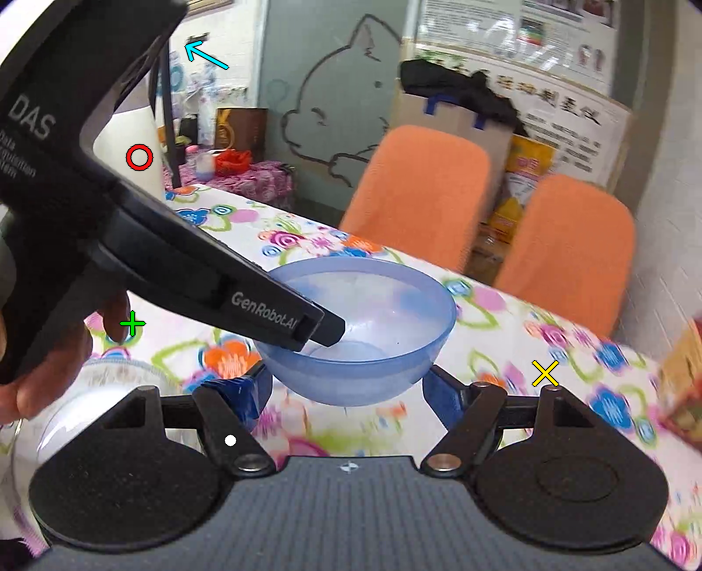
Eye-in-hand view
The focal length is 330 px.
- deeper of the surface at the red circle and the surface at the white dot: The surface at the red circle.
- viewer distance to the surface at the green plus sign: 12.0 inches.
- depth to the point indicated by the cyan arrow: 63.1 inches.
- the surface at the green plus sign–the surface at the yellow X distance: 18.7 inches.
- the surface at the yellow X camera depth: 12.9 inches.
